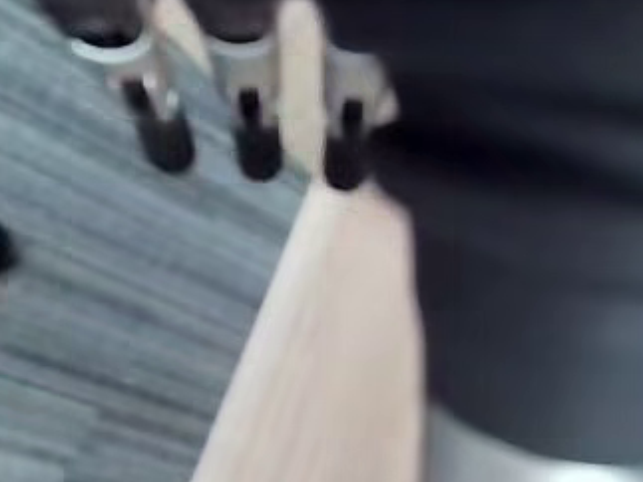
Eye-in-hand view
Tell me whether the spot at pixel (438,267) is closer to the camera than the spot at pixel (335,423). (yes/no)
yes
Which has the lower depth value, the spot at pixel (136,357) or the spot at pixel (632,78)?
The spot at pixel (632,78) is in front.
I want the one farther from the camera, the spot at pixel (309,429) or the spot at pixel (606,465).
the spot at pixel (309,429)
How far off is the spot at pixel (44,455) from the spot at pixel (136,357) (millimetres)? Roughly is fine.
Roughly 119 mm.
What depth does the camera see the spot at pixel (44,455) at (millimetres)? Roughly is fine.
Maybe 558 mm.
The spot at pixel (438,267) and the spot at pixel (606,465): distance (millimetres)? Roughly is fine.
~27 mm
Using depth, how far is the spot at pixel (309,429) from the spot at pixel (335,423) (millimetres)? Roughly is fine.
Straight line: 30 mm.
